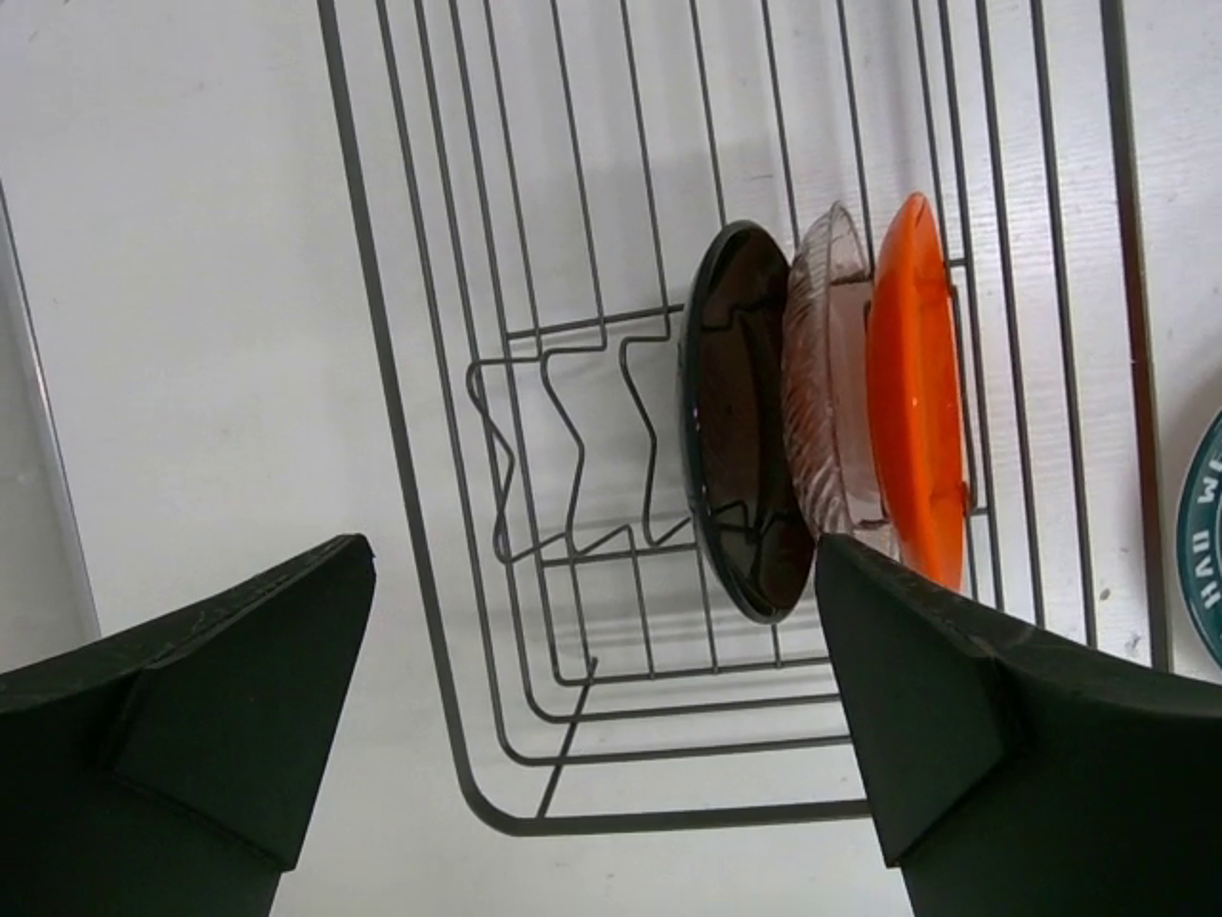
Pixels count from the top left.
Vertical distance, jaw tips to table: 22.0 cm
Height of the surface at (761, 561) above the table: 10.3 cm
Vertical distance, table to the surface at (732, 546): 11.8 cm
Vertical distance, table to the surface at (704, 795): 0.0 cm
